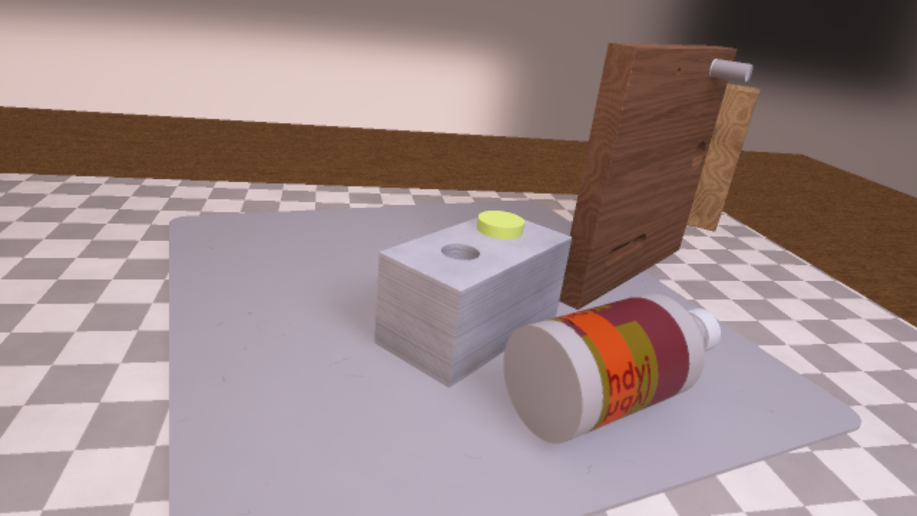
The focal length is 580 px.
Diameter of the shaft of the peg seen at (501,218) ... 3.5 cm
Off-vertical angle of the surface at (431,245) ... 90°
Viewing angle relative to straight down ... 65°
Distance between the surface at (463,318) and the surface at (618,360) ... 9.4 cm
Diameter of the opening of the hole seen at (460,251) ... 2.6 cm
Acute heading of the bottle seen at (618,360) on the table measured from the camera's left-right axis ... 33°
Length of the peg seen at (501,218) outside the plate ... 0.9 cm
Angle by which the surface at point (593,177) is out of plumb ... 0°
